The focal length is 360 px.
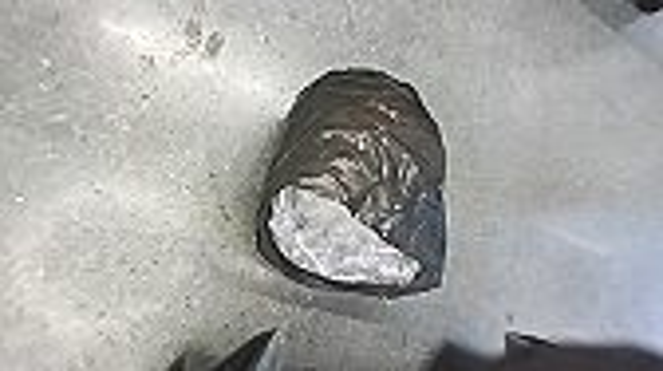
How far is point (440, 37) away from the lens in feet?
2.836

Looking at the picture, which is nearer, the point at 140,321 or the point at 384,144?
the point at 384,144

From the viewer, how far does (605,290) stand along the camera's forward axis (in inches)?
40.86

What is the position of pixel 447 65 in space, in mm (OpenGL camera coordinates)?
(282, 292, -866)

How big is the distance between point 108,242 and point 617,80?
1.512m

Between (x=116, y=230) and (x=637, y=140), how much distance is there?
1.530m

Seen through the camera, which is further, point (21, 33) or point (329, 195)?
point (21, 33)

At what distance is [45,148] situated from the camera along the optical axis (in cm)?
50.7

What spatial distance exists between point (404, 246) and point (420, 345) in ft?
1.182

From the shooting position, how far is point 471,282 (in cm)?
82.3

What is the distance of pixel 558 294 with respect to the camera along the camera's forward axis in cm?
95.0

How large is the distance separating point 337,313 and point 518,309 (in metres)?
0.508

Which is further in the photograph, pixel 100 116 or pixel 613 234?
pixel 613 234

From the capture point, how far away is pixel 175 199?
0.571m

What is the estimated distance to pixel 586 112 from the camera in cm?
109.7

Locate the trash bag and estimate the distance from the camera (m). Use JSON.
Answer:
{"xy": [365, 159], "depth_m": 0.440}

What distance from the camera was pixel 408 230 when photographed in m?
0.490

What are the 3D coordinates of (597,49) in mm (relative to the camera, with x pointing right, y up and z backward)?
(866, 444, -1163)

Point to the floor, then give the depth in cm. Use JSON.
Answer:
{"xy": [120, 258], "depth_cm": 53.4}
